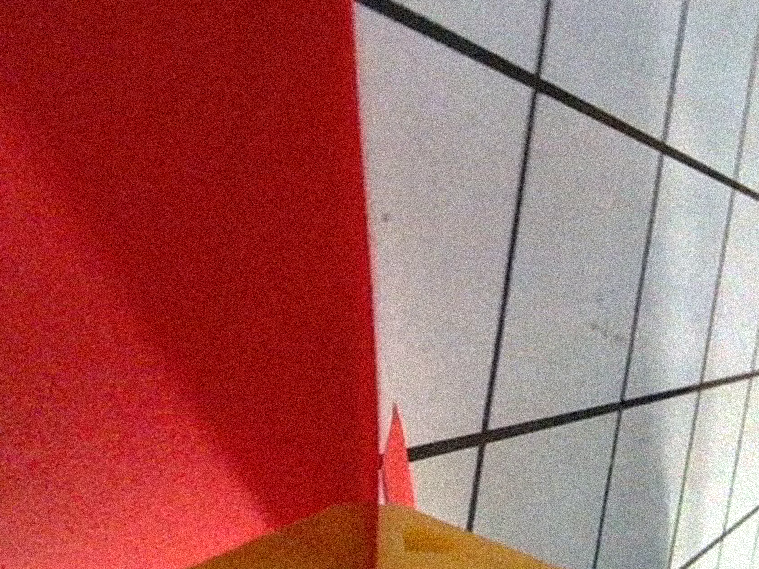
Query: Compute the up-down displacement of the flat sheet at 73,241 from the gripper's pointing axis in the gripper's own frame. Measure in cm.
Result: Up by 3 cm.
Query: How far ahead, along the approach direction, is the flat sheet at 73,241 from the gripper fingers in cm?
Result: 3 cm.
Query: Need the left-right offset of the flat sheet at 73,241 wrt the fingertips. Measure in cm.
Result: Left by 4 cm.
